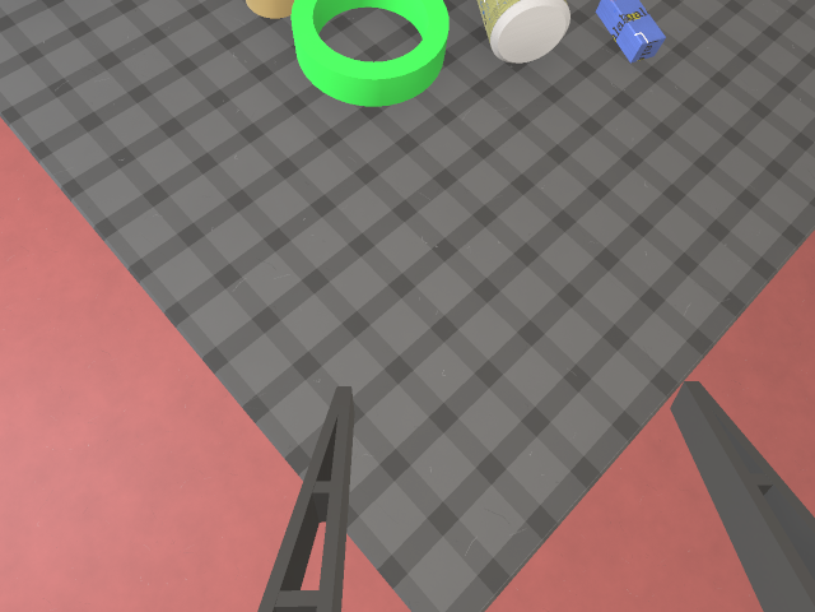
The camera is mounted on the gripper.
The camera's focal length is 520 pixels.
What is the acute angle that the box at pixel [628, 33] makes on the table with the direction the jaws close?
69 degrees.

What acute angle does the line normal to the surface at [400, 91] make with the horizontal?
0 degrees.

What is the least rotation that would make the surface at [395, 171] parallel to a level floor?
0 degrees.

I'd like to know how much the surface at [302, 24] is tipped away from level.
0 degrees.

